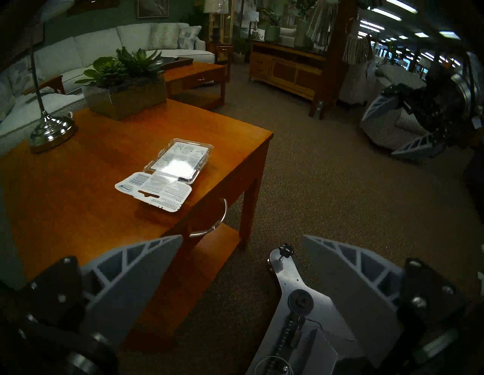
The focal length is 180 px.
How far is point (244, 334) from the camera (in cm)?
63.1
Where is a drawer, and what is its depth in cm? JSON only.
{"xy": [261, 61], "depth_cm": 280.3}
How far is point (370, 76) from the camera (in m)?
2.208
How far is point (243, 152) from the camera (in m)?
0.404
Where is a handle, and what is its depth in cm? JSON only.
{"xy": [197, 235], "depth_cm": 32.5}
